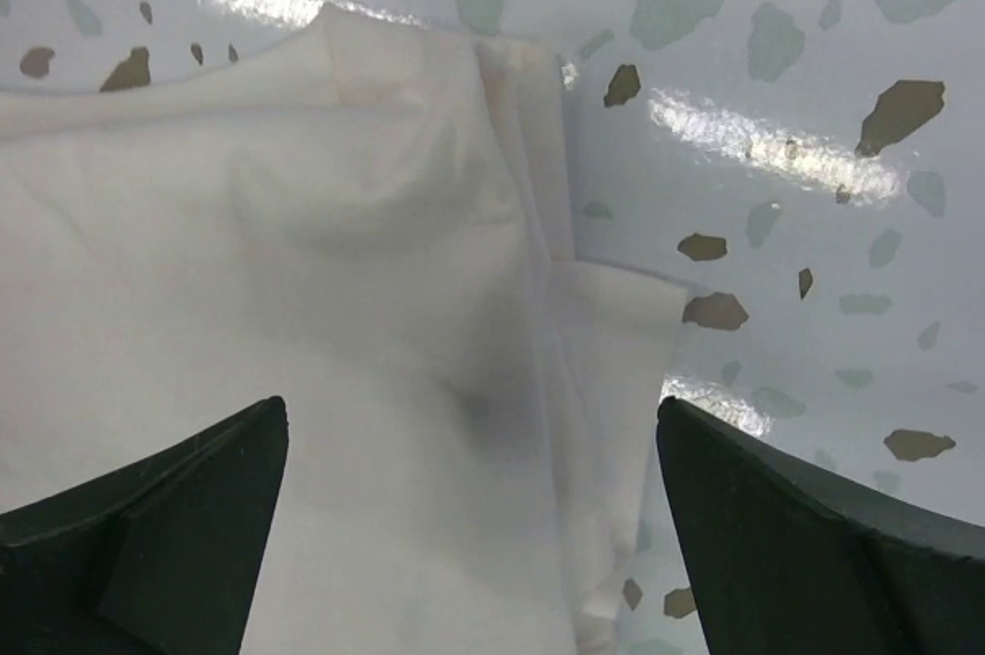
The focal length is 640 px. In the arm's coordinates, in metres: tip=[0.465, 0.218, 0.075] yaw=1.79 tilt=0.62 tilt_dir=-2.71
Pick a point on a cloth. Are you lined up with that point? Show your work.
Cloth: at (323, 222)
Going straight down, the gripper lands at: (489, 371)
Offset right in the image ≈ -0.044 m
Offset up in the image ≈ 0.041 m
Image right, in the arm's axes = (cos(yaw), sin(yaw)) = (cos(1.79), sin(1.79)) = (-0.217, 0.976)
Image up, in the arm's axes = (-sin(yaw), cos(yaw)) = (-0.976, -0.217)
Move = offset right * image right + offset up * image up = -0.044 * (-0.217, 0.976) + 0.041 * (-0.976, -0.217) = (-0.030, -0.052) m
Goal = tip + move = (0.465, 0.218) + (-0.030, -0.052) = (0.435, 0.166) m
Distance to move = sqrt((-0.030)^2 + (-0.052)^2) = 0.060 m
Lined up (within 0.02 m)? 0.060 >= 0.02, so no
